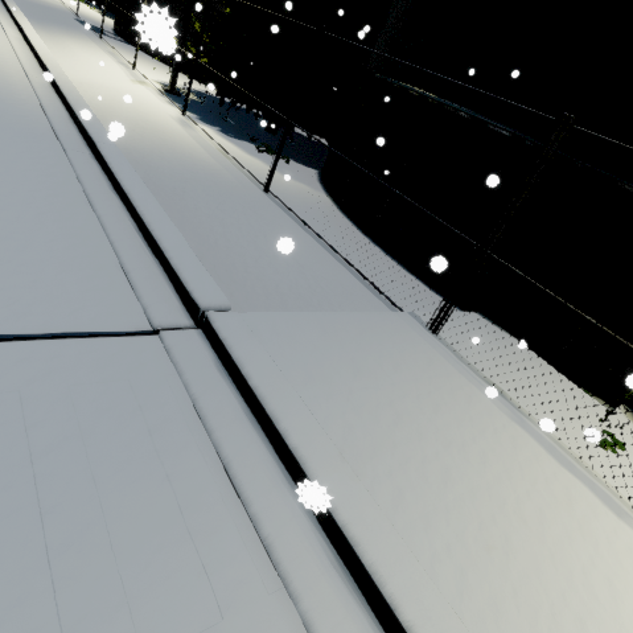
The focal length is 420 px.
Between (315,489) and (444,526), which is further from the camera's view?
(444,526)

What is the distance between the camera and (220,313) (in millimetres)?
4129

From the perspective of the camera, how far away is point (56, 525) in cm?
233

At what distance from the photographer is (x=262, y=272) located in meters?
6.04

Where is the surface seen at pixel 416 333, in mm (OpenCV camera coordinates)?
(1363, 233, 5661)

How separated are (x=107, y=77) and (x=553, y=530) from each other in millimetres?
16154

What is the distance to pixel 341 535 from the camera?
2.70 meters

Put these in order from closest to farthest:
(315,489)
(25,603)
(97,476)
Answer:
(315,489)
(25,603)
(97,476)

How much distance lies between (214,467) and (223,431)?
0.92ft

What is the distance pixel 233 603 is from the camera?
2.34 metres

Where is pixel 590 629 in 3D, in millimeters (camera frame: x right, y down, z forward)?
(1840, 2103, 2749)

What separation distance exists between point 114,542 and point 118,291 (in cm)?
259

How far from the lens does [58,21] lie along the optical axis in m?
18.8

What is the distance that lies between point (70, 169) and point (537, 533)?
23.8ft

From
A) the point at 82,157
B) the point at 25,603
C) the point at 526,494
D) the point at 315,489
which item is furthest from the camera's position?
the point at 82,157

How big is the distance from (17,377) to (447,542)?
3222 mm

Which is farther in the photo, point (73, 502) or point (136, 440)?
point (136, 440)

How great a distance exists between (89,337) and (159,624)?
239 centimetres

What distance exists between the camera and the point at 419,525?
295 centimetres

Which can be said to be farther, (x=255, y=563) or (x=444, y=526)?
(x=444, y=526)

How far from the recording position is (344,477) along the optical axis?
2.98 m

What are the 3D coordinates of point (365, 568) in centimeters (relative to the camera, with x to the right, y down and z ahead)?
(30, 154, 254)

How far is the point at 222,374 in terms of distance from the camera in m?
3.76
